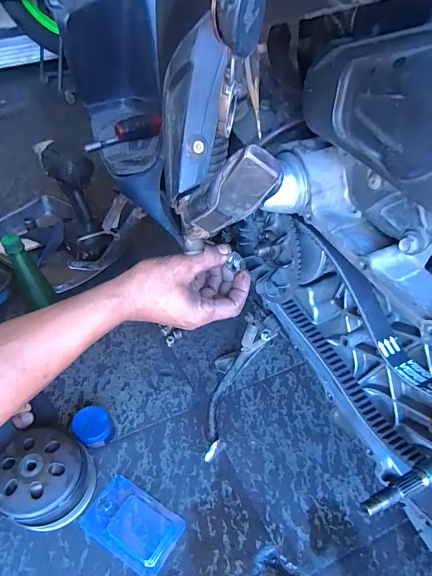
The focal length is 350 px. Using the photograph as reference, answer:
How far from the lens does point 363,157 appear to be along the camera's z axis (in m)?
0.278

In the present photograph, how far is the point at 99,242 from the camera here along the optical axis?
80.2 centimetres

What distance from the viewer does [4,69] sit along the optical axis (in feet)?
5.532

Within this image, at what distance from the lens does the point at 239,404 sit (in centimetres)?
59.1

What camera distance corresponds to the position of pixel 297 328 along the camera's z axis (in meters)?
0.406

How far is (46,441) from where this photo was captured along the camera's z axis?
1.471 feet

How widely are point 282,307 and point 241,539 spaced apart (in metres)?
0.331

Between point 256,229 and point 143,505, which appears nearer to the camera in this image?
point 256,229

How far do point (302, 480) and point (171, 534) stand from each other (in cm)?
21.6

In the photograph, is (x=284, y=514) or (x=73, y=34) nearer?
(x=284, y=514)

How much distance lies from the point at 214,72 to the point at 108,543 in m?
0.540

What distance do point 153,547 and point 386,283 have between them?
1.438 ft

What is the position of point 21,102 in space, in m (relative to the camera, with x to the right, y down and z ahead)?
(-0.783, -0.679, 1.537)

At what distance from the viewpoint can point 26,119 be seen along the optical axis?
1.448 metres

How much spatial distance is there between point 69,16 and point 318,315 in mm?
647

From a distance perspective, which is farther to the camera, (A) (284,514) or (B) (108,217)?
(B) (108,217)

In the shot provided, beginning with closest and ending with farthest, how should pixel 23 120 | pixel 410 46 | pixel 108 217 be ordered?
pixel 410 46 → pixel 108 217 → pixel 23 120

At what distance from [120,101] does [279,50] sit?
0.507m

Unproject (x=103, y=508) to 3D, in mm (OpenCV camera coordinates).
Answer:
(-170, 334, 445)

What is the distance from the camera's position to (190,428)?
549 millimetres

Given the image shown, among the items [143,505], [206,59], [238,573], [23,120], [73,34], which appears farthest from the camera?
[23,120]

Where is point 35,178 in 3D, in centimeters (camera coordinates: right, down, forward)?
(-56.4, -30.4, 114.6)

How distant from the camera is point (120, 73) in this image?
0.760 meters
